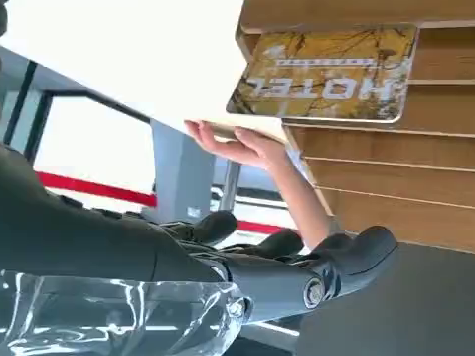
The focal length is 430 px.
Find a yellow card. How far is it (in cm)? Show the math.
Position in the image: (322, 75)
Edges: (243, 74), (408, 74)
Size in pixels = 408 - 243 = 165 px
Actual size: about 5.3 cm
Distance from the camera = focal length * actual size / size in pixels = 430 * 5.3 / 165 = 13.8 cm
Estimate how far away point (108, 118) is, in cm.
347.2
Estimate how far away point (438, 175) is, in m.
0.203
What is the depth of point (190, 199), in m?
1.485
